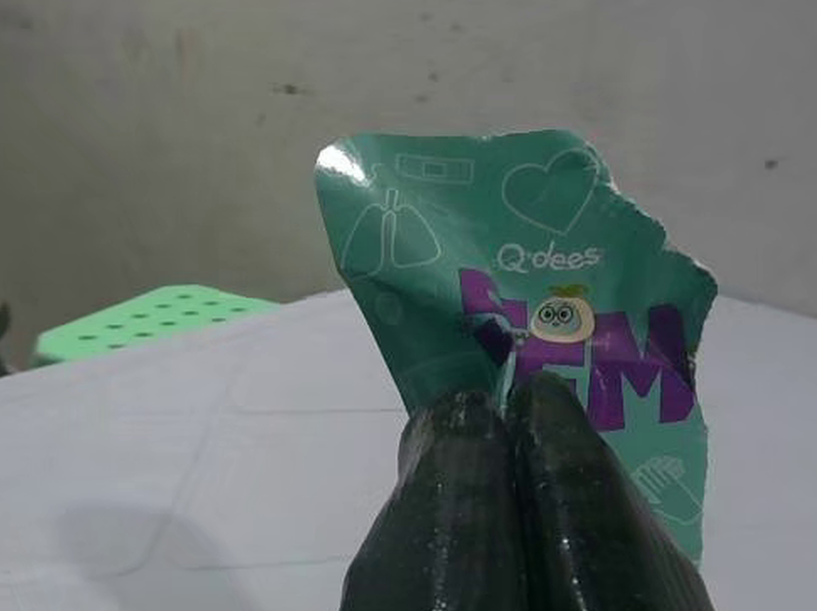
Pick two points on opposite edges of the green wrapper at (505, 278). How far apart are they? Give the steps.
Actual span ≈ 7.8 cm
Opposite edges: (315, 178), (695, 379)
Apparent span = √((695 - 315)² + (379 - 178)²) = 430 px
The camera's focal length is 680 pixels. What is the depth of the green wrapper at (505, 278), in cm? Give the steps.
Distance from the camera = focal length · actual span / apparent span = 680 · 7.8 / 430 = 12.3 cm
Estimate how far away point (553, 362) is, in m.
0.121
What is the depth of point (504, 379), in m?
0.114
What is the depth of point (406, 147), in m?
0.125
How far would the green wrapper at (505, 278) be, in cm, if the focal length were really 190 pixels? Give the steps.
Distance from the camera = focal length · actual span / apparent span = 190 · 7.8 / 430 = 3.4 cm
